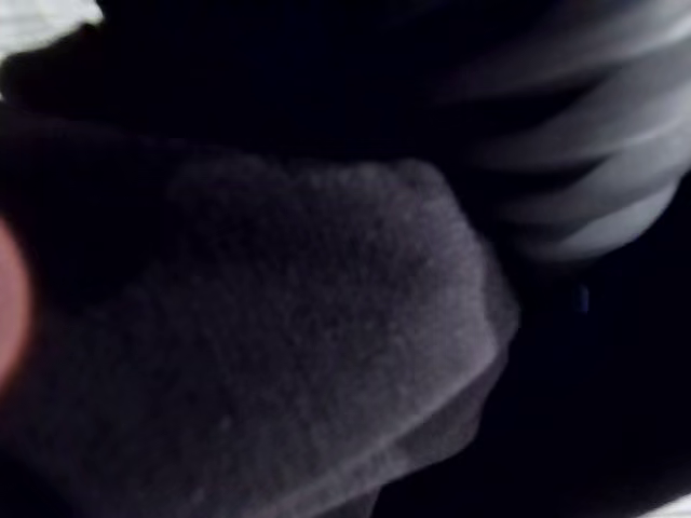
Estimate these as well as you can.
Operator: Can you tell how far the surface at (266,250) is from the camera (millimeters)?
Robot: 50 mm
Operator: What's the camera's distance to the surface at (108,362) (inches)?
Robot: 1.7 in
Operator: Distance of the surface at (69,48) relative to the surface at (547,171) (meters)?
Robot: 0.102 m
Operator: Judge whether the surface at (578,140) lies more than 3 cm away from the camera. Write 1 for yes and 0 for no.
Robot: 1
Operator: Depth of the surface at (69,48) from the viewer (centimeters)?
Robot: 7.2 cm
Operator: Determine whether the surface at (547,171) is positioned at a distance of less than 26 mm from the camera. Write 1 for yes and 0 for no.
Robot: 0
